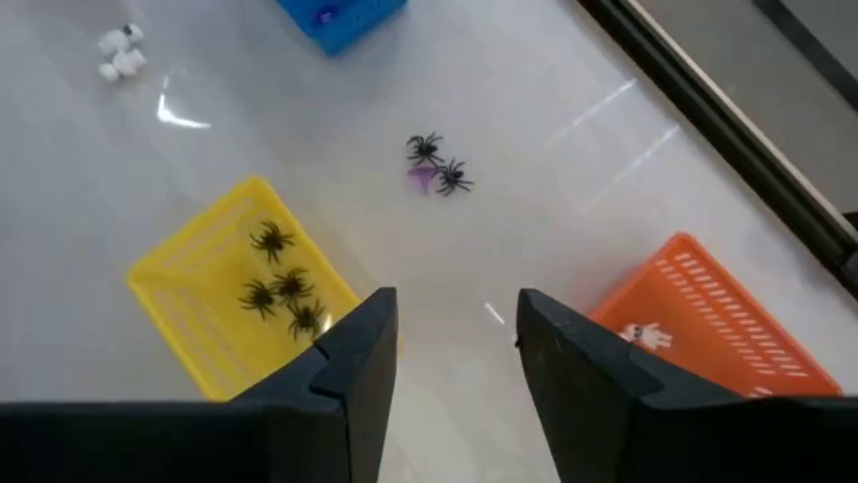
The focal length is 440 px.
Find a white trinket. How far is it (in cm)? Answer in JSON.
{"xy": [644, 334], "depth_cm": 33.3}
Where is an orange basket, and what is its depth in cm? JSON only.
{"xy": [697, 315], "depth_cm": 34.3}
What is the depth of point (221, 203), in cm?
29.7
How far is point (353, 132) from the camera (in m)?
0.36
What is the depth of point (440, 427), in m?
0.33
